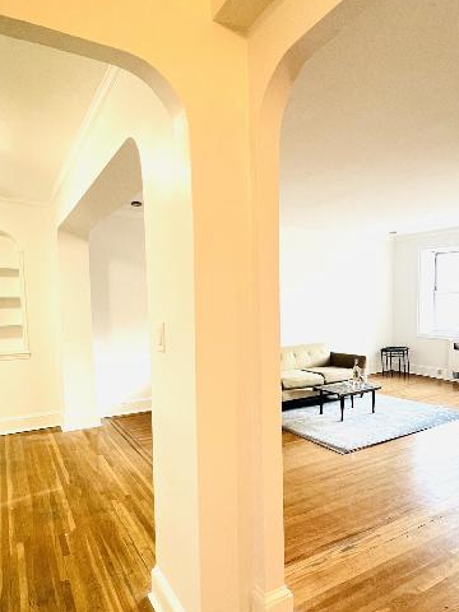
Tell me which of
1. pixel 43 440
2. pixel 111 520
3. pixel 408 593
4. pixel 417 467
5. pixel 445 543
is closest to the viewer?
pixel 408 593

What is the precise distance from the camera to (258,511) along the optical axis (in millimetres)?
1428

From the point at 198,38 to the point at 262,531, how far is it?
1.80m

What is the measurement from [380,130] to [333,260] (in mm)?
4030

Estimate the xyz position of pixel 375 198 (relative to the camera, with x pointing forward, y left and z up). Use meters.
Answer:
(4.69, -1.76, 1.26)

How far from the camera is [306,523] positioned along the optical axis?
2.29 meters

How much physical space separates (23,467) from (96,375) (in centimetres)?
145

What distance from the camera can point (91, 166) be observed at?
273cm

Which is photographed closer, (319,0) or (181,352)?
(319,0)

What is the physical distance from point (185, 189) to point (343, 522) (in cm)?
217

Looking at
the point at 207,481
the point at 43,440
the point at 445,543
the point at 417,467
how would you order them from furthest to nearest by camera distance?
the point at 43,440
the point at 417,467
the point at 445,543
the point at 207,481

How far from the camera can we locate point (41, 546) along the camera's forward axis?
87.4 inches

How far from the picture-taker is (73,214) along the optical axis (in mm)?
3551

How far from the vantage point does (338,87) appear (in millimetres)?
2278

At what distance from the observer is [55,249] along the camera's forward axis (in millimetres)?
4488

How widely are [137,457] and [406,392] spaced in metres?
4.23

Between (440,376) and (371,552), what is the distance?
18.2 feet

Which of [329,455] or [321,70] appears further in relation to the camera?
[329,455]

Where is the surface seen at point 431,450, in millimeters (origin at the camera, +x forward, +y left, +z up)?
(3430, -1874, -1359)

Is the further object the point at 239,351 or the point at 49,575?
the point at 49,575

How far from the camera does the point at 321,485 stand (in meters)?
2.80

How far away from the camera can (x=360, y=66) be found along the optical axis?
6.79ft

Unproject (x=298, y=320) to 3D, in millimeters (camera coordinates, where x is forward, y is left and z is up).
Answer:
(6391, -1167, -286)
